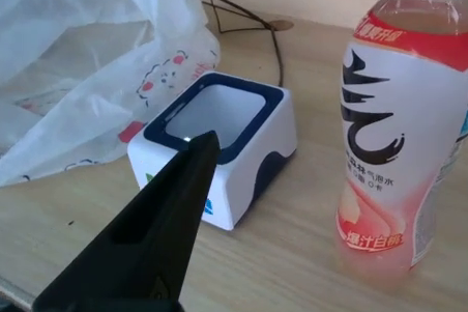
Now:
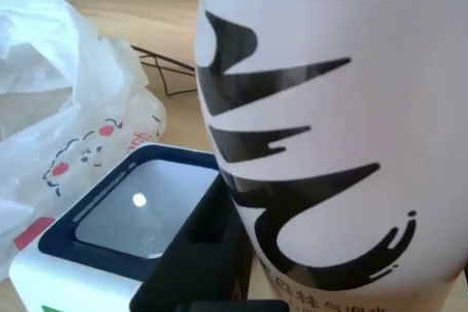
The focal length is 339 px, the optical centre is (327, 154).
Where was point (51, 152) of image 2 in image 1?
[142, 73]
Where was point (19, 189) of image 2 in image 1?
[122, 98]
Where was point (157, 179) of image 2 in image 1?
[218, 99]
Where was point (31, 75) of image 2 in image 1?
[113, 8]
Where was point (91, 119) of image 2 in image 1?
[168, 50]
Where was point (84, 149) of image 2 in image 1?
[163, 73]
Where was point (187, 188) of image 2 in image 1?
[240, 107]
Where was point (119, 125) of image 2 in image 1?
[186, 56]
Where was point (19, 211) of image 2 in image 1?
[124, 114]
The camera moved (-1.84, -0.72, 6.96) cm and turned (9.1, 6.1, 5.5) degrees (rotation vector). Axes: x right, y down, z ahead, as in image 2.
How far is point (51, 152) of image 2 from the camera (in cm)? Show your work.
In image 1: (142, 73)
Lens distortion: small
Corrected for the turn = (142, 73) rotated by (-9.1, -6.1, -5.5) degrees = (92, 145)
Shift in x = 92 − 51 = 41 px
Pixels from centre = 92 − 327 = -235 px
Depth = (focal length × move right − pixels from centre × move ahead) / shift = (339 × (-1.84) − (-235) × 6.96) / 41 = (-623.76 − (-1635.6)) / 41 = 1011.84 / 41 = 24.7 cm
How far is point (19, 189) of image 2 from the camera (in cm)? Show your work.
In image 1: (122, 98)
Lens distortion: small
Corrected for the turn = (122, 98) rotated by (-9.1, -6.1, -5.5) degrees = (69, 173)
Shift in x = 69 − 19 = 50 px
Pixels from centre = 69 − 327 = -258 px
Depth = (focal length × move right − pixels from centre × move ahead) / shift = (339 × (-1.84) − (-258) × 6.96) / 50 = (-623.76 − (-1795.68)) / 50 = 1171.92 / 50 = 23.4 cm
